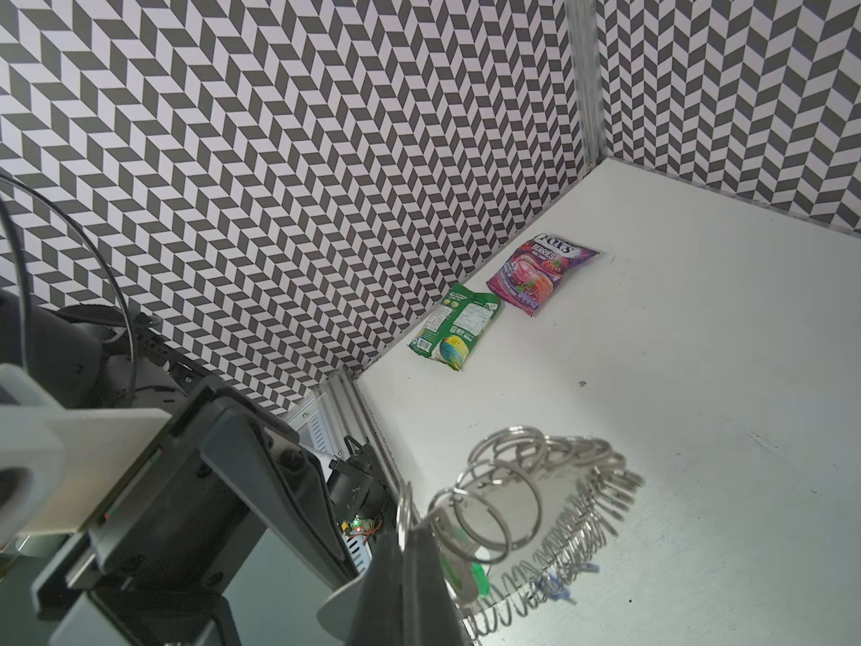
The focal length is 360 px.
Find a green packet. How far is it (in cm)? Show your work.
Location: (460, 317)
Edge pixels: (433, 359), (475, 293)
Size in the image = √((475 - 433)² + (359 - 293)²) = 78 px
Physical size ≈ 14.9 cm
Distance from the camera = focal length × physical size / size in the image = 360 × 14.9 / 78 = 68.8 cm
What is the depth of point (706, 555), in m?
0.390
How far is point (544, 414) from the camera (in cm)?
54.9
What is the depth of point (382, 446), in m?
0.653
